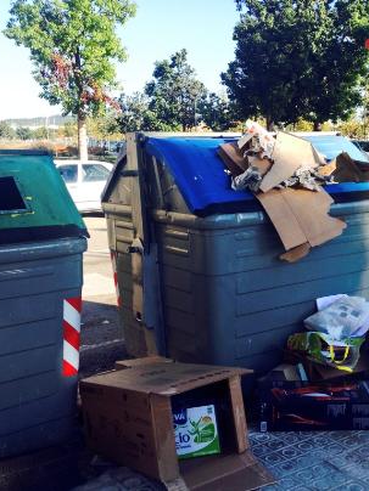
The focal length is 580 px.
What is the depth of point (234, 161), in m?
3.66
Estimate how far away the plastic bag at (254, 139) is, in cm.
377.5
